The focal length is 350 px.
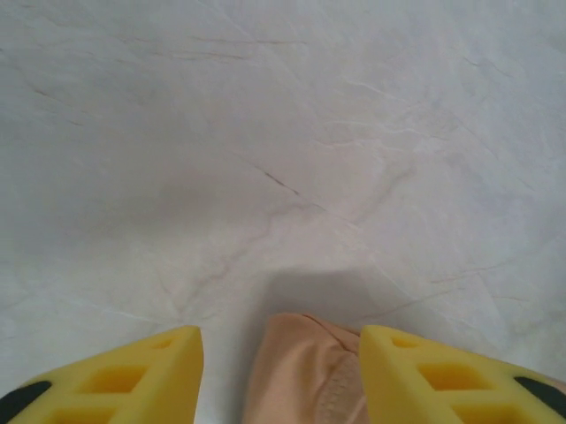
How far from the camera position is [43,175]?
0.400 ft

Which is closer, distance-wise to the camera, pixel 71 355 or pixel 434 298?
pixel 71 355

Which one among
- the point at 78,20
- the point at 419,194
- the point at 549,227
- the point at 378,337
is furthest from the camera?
the point at 549,227

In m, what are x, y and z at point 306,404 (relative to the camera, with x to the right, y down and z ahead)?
(0.010, 0.068, 0.123)

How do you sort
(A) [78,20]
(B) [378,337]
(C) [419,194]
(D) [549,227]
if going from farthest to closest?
(D) [549,227] > (C) [419,194] > (A) [78,20] > (B) [378,337]

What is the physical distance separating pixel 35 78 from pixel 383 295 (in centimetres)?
16.5

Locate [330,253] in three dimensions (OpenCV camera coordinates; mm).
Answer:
(23, 18, 154)

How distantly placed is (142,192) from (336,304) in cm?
9.4

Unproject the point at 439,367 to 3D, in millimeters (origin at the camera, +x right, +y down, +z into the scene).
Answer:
(32, 30, 68)

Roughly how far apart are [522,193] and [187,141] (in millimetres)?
175

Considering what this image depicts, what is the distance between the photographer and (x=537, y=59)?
0.617 feet

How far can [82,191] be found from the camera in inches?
4.94

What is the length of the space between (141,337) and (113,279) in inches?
0.98

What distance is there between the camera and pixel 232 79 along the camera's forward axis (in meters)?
0.141

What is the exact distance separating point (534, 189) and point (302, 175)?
0.445 feet

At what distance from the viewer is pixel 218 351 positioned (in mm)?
140

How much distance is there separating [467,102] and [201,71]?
5.20 inches

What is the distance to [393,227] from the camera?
0.163 metres

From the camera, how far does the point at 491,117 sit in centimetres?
17.9

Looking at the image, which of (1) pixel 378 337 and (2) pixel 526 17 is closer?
(1) pixel 378 337

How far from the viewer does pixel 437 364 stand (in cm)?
6.8

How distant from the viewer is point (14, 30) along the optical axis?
11.9cm
